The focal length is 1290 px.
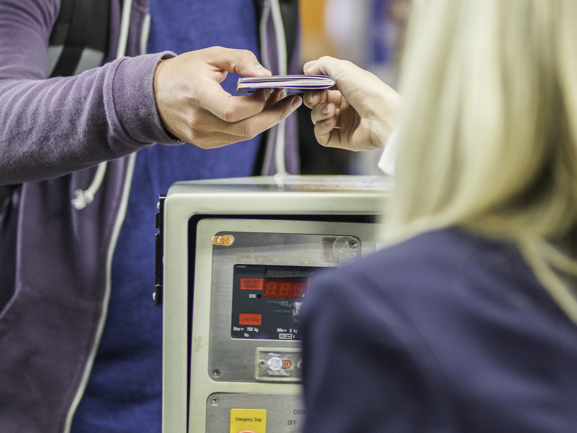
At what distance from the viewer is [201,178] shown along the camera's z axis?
5.88ft

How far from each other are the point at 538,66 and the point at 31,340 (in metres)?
0.98

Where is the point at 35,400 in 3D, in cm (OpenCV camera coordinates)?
(-31, 23, 171)

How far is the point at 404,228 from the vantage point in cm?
95

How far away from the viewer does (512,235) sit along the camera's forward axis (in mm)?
886

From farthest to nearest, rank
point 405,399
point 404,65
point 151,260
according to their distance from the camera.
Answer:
point 151,260 > point 404,65 > point 405,399

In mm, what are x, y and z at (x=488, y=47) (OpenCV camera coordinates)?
(138, -117, 886)

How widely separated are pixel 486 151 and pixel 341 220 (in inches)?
23.2

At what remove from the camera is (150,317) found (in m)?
1.73

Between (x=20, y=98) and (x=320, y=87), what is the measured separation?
1.13ft

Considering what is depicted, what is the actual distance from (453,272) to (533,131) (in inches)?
4.6

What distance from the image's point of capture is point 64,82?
4.93ft

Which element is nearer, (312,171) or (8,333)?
(8,333)

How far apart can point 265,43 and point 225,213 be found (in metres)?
0.46

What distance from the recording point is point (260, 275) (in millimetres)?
1492

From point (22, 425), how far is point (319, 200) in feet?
1.70

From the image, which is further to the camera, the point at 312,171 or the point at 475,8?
the point at 312,171

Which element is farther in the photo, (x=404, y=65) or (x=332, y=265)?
(x=332, y=265)

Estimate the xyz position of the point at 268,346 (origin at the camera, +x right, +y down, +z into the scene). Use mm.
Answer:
(-21, 147, 1500)

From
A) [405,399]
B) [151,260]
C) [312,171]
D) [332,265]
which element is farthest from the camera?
[312,171]

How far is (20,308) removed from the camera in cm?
171

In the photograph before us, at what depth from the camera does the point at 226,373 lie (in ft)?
4.96

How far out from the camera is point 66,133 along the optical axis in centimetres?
148
